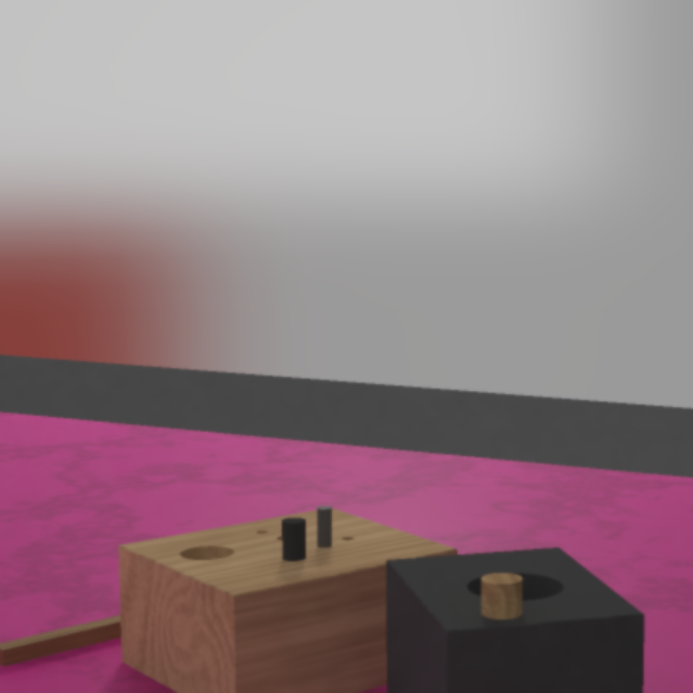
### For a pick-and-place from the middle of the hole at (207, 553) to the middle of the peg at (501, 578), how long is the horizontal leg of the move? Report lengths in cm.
17

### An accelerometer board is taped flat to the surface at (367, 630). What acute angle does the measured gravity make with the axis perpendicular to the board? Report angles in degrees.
90

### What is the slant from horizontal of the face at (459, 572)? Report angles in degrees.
0

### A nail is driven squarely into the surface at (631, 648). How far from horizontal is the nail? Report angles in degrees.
0

